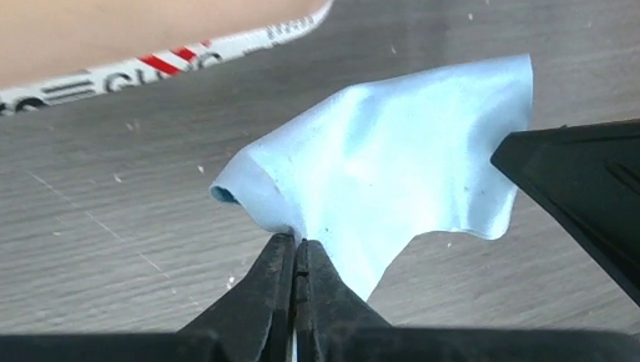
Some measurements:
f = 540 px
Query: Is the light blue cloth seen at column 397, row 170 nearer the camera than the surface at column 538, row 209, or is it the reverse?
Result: The light blue cloth seen at column 397, row 170.
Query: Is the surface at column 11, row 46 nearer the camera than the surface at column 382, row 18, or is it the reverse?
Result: The surface at column 11, row 46.
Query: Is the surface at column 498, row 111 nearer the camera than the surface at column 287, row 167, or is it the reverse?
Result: The surface at column 287, row 167.
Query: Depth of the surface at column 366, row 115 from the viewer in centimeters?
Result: 17.6 cm.
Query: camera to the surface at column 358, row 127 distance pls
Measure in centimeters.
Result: 17.3 cm.
